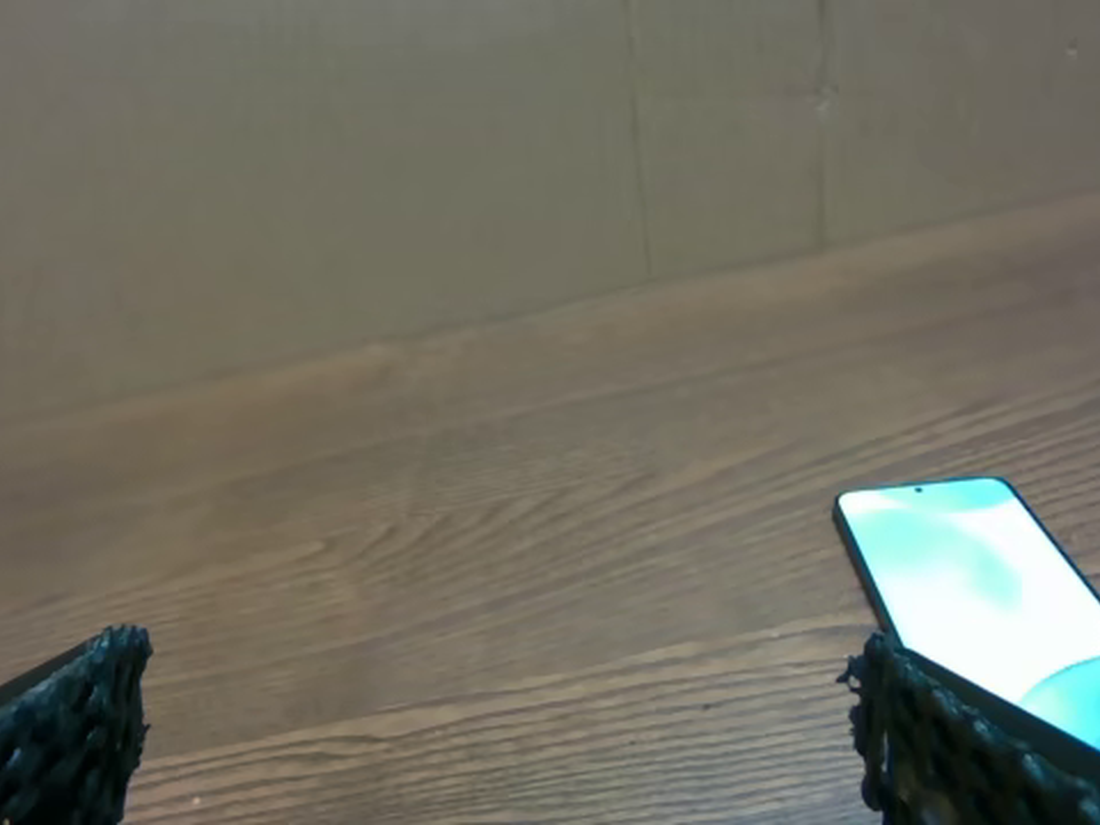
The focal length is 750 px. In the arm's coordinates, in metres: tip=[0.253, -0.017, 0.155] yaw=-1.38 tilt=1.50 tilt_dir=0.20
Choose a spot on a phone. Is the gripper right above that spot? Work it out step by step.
Phone: pixel (984, 599)
Where the gripper would land: below the image
Offset right in the image ≈ 0.157 m
Offset up in the image ≈ 0.142 m
Image right, in the arm's axes = (cos(yaw), sin(yaw)) = (cos(-1.38), sin(-1.38)) = (0.190, -0.982)
Image up, in the arm's axes = (-sin(yaw), cos(yaw)) = (0.982, 0.190)
Move = offset right × image right + offset up × image up = 0.157 × (0.190, -0.982) + 0.142 × (0.982, 0.190) = (0.169, -0.127) m
Target = tip + move = (0.253, -0.017) + (0.169, -0.127) = (0.422, -0.144) m
Distance to move = √(0.169² + (-0.127)²) = 0.211 m
Lined up (within 0.02 m)? 0.211 ≥ 0.02, so no
